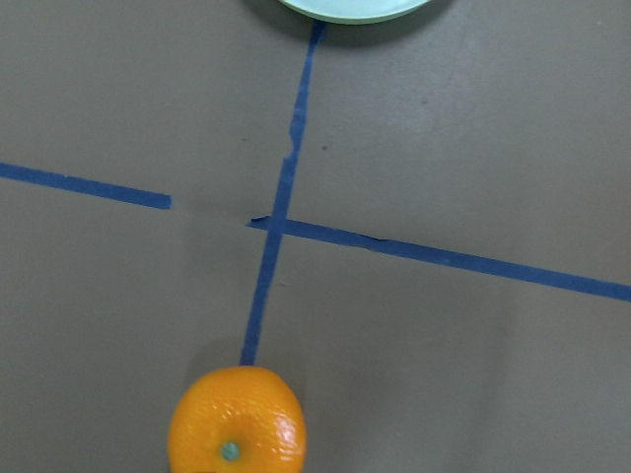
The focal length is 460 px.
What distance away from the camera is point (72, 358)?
0.291 metres

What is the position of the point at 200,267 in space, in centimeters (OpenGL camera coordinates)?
(-7.5, -2.1, -29.6)

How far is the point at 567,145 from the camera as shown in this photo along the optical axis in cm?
30.2

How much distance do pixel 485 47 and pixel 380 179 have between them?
118mm

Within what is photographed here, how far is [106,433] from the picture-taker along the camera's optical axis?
28.5 centimetres

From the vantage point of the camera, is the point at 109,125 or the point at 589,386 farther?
the point at 109,125

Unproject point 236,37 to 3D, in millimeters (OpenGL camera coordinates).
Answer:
(-56, 137, -316)

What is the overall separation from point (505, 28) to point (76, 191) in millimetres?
312

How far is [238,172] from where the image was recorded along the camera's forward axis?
0.996 feet

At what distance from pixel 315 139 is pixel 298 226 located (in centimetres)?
6.0

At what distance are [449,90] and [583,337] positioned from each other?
0.597 ft

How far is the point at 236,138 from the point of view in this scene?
1.006ft

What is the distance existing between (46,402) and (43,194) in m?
0.135

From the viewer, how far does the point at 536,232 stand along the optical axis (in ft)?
0.968

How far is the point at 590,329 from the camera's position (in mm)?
287

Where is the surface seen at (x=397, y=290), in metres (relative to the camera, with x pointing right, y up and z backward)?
(0.052, -0.035, -0.292)

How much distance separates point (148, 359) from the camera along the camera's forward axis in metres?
0.290

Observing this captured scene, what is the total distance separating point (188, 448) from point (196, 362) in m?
0.066

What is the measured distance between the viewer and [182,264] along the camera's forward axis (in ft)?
0.974
